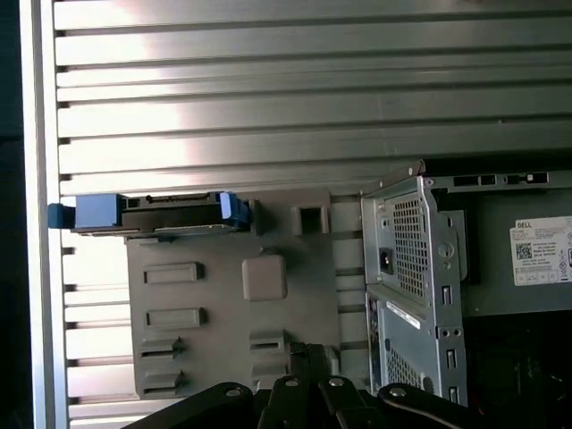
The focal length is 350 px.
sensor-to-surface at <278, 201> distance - 14.8in
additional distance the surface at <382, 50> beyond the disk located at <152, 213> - 6.5in
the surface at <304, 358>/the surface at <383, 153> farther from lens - the surface at <383, 153>
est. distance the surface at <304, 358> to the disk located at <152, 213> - 5.5in
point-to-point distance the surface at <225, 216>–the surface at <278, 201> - 6.4in
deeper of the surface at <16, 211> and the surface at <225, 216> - the surface at <16, 211>
